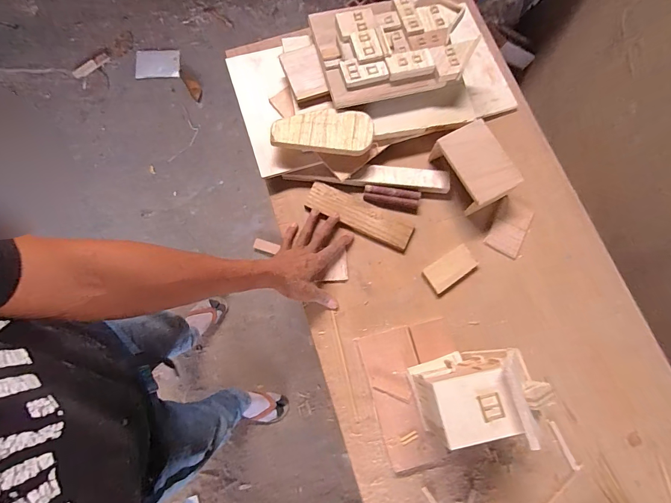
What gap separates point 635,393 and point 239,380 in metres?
1.168

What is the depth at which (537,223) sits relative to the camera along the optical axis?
23.48 inches

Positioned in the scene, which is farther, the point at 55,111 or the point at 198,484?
the point at 55,111

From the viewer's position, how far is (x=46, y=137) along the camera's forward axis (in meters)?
1.462

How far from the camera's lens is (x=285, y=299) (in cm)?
132.2

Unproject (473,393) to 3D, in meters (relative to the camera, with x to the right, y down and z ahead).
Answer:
(0.161, 0.166, 0.396)

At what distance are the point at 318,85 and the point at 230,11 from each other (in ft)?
4.689

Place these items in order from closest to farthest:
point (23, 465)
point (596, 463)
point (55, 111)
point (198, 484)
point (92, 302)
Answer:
point (23, 465)
point (92, 302)
point (596, 463)
point (198, 484)
point (55, 111)

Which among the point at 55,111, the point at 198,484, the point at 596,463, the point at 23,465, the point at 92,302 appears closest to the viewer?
the point at 23,465

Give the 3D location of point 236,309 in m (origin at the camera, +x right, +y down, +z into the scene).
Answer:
(-0.386, 0.227, 1.332)

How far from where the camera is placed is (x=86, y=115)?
147.7cm

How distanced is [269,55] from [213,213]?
34.62 inches

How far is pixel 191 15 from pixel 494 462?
207.9 centimetres

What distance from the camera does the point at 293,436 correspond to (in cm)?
124.0

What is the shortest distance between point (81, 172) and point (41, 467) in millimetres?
1534

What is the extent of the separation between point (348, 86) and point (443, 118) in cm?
17.7

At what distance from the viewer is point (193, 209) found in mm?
1402

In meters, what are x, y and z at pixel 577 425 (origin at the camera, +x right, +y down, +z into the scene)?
(0.374, 0.269, 0.525)

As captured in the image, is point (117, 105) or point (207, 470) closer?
point (207, 470)

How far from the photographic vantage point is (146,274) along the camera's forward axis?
1.157 ft

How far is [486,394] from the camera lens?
0.393 meters

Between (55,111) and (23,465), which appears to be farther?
(55,111)

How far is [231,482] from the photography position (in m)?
1.195
